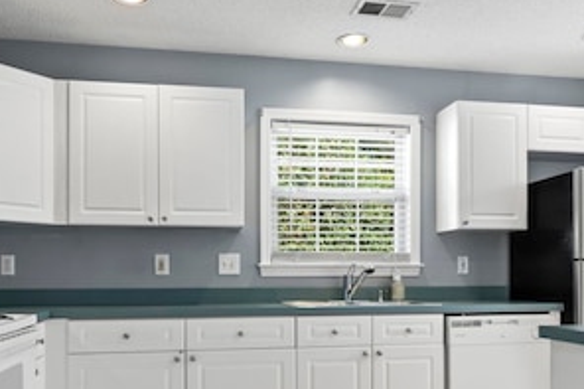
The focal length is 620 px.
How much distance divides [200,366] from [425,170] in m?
1.90

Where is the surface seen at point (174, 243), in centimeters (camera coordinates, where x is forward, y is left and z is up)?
(366, 68, -30)

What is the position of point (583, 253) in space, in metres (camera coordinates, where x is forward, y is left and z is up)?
(3.28, -1.56, -0.32)

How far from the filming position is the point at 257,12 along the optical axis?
10.8 feet

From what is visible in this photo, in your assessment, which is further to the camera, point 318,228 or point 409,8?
point 318,228

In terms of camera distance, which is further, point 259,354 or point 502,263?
point 502,263

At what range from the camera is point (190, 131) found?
138 inches

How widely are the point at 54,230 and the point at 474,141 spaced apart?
2.48 metres

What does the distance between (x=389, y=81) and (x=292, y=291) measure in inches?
57.1

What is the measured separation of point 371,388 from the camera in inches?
124

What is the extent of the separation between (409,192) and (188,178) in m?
1.39

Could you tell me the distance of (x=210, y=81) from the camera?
3833mm

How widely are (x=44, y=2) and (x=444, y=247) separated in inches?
102

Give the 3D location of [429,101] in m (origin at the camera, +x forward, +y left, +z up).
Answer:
(4.08, -0.88, 0.57)

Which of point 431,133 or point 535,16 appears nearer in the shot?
point 535,16

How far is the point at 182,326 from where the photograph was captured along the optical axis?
119 inches

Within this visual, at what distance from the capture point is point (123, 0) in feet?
10.4

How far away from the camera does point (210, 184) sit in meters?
3.47

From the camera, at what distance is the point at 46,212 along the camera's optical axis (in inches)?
128

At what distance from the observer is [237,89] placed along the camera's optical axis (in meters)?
3.61

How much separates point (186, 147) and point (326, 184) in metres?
0.92
